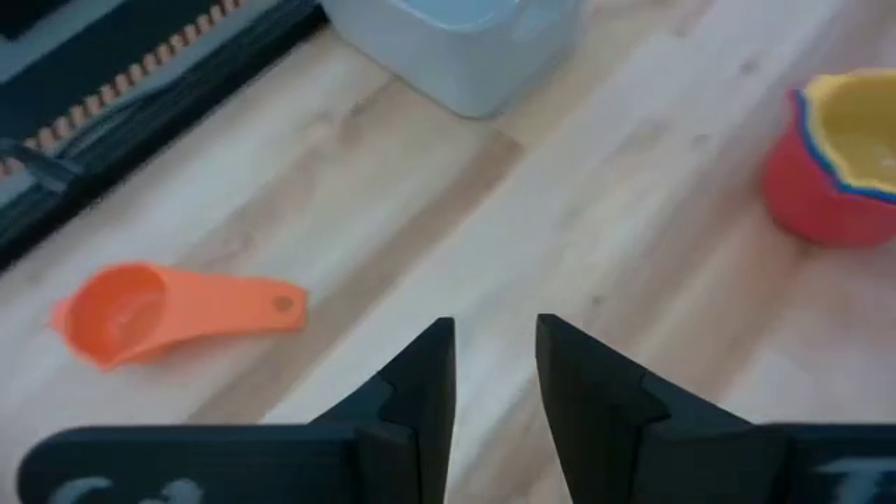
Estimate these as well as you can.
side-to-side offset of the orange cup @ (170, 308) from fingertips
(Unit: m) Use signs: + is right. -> -0.174
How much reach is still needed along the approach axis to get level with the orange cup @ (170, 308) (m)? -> 0.138
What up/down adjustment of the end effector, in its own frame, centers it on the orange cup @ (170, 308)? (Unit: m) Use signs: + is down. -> 0.062
